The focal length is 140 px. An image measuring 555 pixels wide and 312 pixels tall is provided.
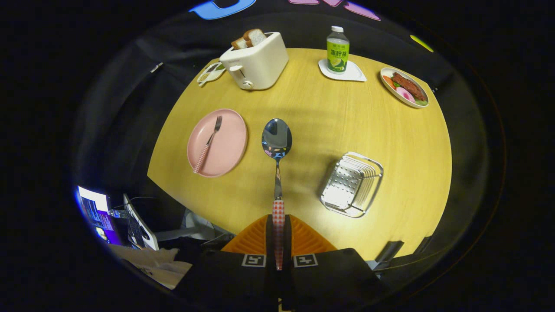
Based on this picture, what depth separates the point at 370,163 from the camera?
272 millimetres

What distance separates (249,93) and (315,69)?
239mm

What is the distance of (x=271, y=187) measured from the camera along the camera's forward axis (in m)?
0.306

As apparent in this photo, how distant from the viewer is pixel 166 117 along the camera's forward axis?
0.764 meters

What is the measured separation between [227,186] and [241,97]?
0.310 m

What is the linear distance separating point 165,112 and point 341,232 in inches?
49.52

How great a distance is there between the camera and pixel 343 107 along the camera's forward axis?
0.314 meters

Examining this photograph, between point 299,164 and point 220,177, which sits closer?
point 299,164

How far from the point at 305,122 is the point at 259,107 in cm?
14.4

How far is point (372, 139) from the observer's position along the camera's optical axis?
0.923ft

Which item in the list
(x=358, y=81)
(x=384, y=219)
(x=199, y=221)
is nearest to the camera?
(x=384, y=219)

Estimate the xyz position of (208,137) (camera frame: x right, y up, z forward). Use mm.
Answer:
(-209, 82, 368)

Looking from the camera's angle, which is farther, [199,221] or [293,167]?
[199,221]

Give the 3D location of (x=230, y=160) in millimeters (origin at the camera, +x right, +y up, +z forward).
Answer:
(-125, 2, 333)

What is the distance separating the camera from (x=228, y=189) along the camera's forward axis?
0.328 meters

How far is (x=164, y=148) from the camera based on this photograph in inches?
16.71

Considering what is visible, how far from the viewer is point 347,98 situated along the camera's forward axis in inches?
12.49

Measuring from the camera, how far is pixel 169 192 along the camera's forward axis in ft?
1.242

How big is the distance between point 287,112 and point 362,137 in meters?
0.198

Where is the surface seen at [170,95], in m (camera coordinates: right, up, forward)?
(-0.818, 0.559, 0.693)

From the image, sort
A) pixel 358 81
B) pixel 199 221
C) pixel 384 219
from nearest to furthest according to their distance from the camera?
1. pixel 384 219
2. pixel 358 81
3. pixel 199 221

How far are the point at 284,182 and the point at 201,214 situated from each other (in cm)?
26.7
